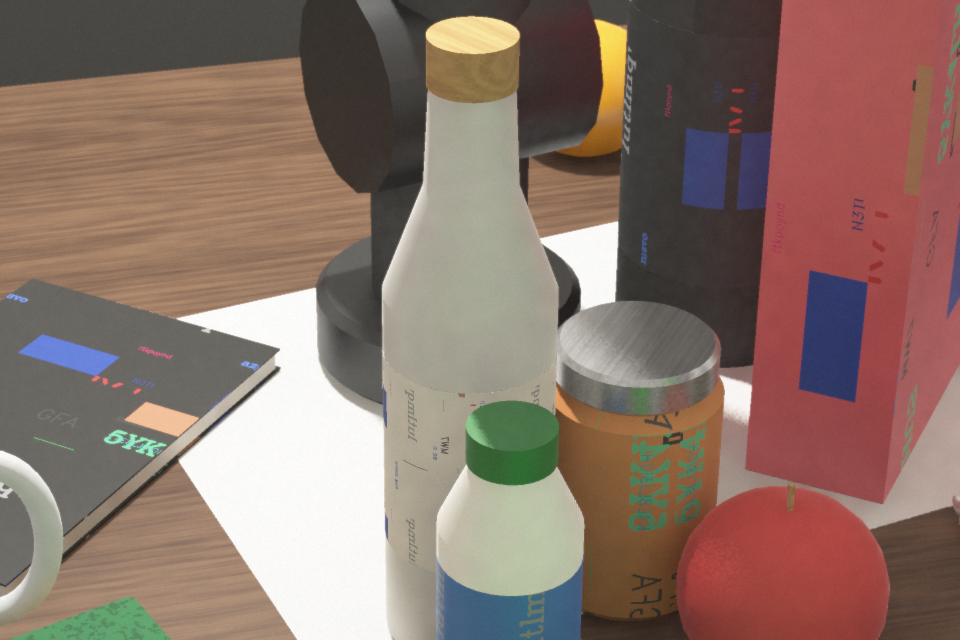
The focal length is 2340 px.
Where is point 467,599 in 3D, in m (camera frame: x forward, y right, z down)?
(0.759, -0.004, 0.091)

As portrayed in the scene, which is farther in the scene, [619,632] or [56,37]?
[56,37]

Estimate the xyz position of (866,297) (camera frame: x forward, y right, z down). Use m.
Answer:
(0.887, 0.146, -0.009)

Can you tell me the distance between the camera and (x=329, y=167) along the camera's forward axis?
1183 millimetres

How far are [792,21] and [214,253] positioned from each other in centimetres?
35.8

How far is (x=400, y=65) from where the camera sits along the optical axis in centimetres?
90.4

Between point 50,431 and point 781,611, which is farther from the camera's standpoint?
point 50,431

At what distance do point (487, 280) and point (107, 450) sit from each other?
0.238 m

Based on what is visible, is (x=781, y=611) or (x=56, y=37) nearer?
(x=781, y=611)

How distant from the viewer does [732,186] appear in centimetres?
97.3

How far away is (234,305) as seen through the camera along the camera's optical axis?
1061 mm

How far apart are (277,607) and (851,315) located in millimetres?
244

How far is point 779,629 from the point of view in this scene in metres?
0.786

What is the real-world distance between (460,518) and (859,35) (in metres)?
0.235

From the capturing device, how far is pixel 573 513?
760 millimetres

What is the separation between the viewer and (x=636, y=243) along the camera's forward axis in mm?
1010

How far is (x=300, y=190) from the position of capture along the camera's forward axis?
116.1 cm

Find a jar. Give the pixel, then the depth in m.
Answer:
(638, 447), 0.815 m
